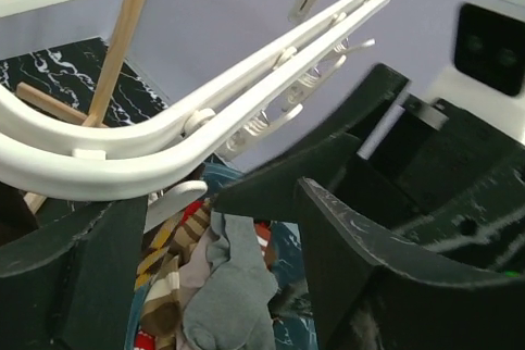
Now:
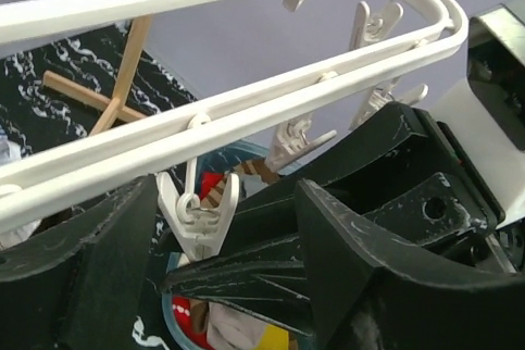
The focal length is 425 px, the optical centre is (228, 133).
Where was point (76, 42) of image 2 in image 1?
[57, 54]
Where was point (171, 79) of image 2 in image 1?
[155, 98]
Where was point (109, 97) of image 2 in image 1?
[86, 113]
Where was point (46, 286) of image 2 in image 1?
on the gripper
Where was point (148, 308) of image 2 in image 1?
hidden
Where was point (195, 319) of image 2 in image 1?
out of view
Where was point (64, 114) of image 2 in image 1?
hidden
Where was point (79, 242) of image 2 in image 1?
on the gripper
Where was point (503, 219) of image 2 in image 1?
out of view
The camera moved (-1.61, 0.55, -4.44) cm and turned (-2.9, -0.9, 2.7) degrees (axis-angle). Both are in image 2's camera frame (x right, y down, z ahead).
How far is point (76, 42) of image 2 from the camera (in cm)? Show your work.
In image 1: (57, 54)
Lens distortion: small
With the camera's turn undone = (57, 54) rotated by (2.9, 0.9, -2.7) degrees = (59, 40)
Parallax in x = 59 - 76 = -17 px
Pixels from centre = 59 - 228 = -169 px
Depth = (focal length × move right - pixels from centre × move ahead) / parallax = (425 × (-1.61) - (-169) × (-4.44)) / (-17) = (-684.25 - 750.36) / (-17) = -1434.61 / (-17) = 84.4 cm
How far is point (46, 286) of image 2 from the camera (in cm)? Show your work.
In image 1: it moves with the camera, so can't triangulate
Depth ≈ 6.2 cm
